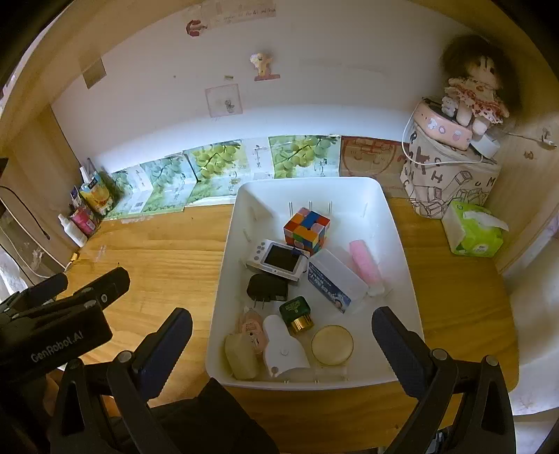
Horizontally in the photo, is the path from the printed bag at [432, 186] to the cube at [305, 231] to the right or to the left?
Left.
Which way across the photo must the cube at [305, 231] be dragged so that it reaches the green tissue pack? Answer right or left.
Right.
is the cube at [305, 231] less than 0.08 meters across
Yes.
